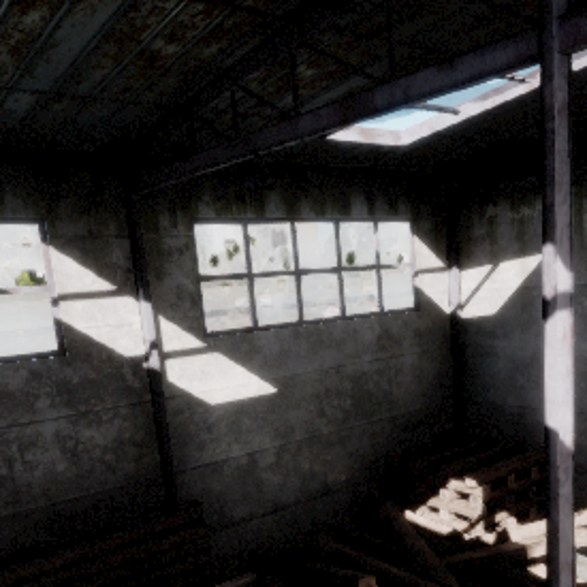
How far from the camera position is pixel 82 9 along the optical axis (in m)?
7.34

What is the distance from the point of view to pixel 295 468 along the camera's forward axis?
13.6 meters

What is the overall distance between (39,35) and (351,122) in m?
3.23

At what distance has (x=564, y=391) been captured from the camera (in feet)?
17.8

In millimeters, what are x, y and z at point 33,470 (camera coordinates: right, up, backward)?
(-4002, -2831, -10748)

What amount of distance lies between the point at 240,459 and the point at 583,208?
27.6ft

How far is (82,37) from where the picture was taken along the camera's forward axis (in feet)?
25.9

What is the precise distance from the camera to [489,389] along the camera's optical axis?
15739 millimetres

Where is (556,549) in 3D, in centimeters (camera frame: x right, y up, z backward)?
(226, -219, -537)

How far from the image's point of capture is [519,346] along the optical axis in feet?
49.2

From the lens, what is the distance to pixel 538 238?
14531 mm

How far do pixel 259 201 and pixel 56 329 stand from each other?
14.5 ft

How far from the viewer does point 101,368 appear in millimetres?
11485

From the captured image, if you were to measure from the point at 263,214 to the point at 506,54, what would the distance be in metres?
8.04

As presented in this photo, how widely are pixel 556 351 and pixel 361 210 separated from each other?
9.81m

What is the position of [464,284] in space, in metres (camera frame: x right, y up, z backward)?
(4.13, 0.11, -16.25)

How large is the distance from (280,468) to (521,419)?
578 centimetres

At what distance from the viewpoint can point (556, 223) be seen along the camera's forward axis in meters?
5.32
